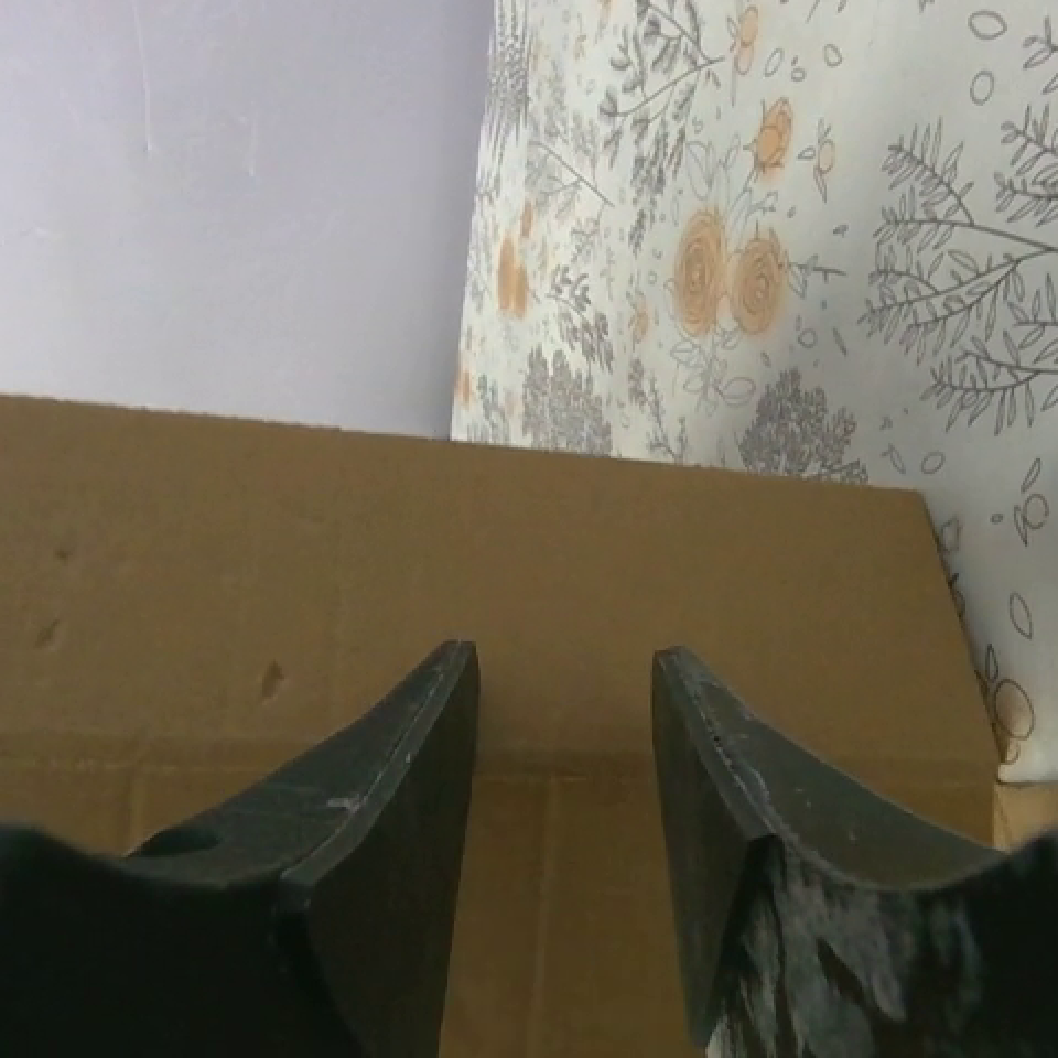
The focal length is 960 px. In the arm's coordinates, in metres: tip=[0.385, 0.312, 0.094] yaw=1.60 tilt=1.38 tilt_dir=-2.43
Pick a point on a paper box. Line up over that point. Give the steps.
Paper box: pixel (142, 594)
Going straight down, the gripper lands at: (1027, 636)
Error right in the image: about -0.024 m
Error up in the image: about 0.010 m
Image right, in the arm's axes = (cos(yaw), sin(yaw)) = (cos(1.60), sin(1.60)) = (-0.029, 1.000)
Image up, in the arm's axes = (-sin(yaw), cos(yaw)) = (-1.000, -0.029)
Move = error right * image right + error up * image up = -0.024 * (-0.029, 1.000) + 0.010 * (-1.000, -0.029) = (-0.009, -0.024) m
New position = tip + move = (0.385, 0.312) + (-0.009, -0.024) = (0.376, 0.288) m
Length of the move = sqrt((-0.009)^2 + (-0.024)^2) = 0.026 m
Lined up before the move (within 0.02 m)? 0.026 >= 0.02, so no
